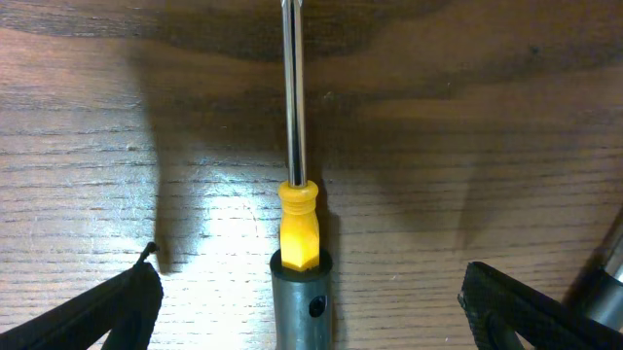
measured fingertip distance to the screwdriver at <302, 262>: 14 millimetres
